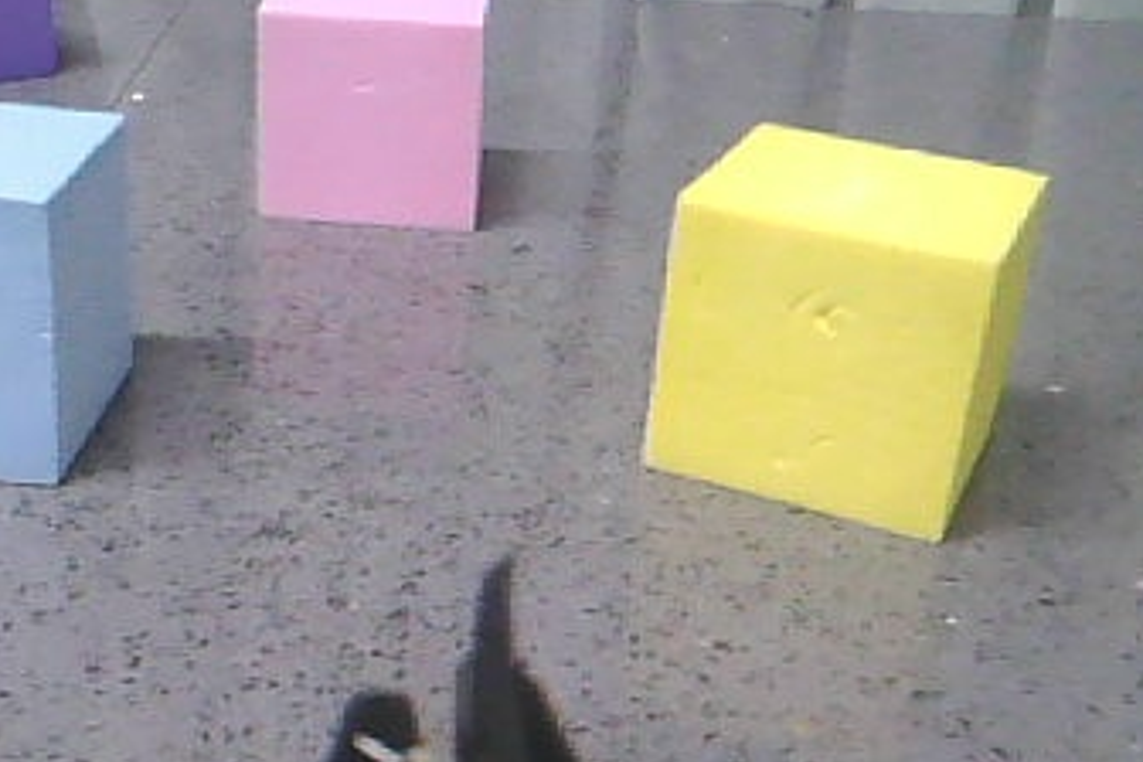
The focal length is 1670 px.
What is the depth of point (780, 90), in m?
0.630
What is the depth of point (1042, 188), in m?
0.343
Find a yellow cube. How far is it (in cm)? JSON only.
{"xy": [848, 273], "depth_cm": 31.6}
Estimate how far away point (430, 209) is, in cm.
47.3
